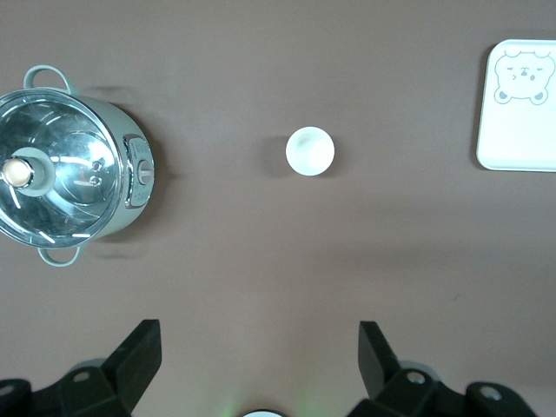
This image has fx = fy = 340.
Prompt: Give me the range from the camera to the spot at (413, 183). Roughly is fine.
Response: 62cm

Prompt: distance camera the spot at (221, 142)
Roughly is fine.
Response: 62cm

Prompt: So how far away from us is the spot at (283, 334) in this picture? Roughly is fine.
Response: 68cm

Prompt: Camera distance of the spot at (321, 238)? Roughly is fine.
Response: 65cm

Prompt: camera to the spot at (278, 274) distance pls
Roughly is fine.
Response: 66cm

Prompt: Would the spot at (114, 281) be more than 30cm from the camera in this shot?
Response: yes

